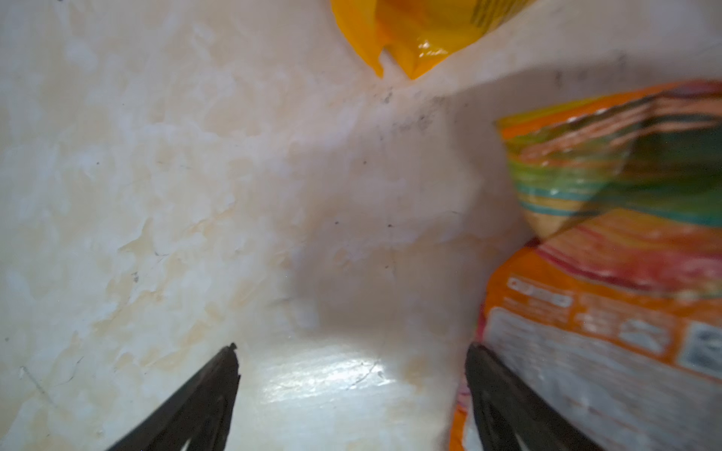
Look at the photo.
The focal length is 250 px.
**I want the one farther from the camera, the spot at pixel (646, 423) or the spot at pixel (326, 324).**
My answer is the spot at pixel (326, 324).

**From this vantage point, how far off is the spot at pixel (451, 44)?**
100mm.

**Any idea how far the spot at pixel (78, 323) is from the spot at pixel (451, 44)?**
About 239mm.

**Check: the spot at pixel (78, 323) nearer than 70mm to camera? Reply YES or NO.**
NO

**ok so the spot at pixel (537, 157) and the spot at pixel (105, 226), which one is further away from the camera in this shot**
The spot at pixel (105, 226), it's more distant.

**From where this photo was taken, how far away is the spot at pixel (447, 122)?**
Somewhere near 110mm.

